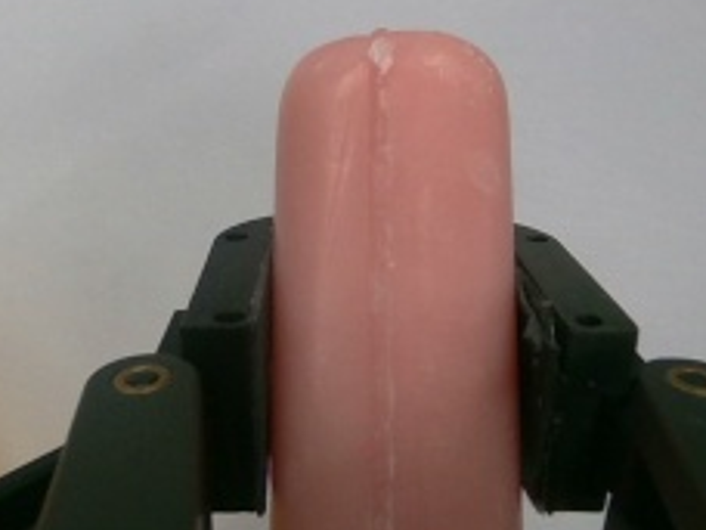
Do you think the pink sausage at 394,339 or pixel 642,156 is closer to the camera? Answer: pink sausage at 394,339
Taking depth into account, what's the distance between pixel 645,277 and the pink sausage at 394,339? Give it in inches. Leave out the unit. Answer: 6.9
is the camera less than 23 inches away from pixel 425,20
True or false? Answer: True.
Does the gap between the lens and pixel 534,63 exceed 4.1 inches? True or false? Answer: True.
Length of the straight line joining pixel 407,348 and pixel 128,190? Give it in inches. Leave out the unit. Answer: 6.7
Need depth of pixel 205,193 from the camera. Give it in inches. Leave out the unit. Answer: 8.6
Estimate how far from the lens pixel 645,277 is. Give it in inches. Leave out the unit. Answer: 8.6
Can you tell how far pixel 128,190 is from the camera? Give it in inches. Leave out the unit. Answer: 8.5
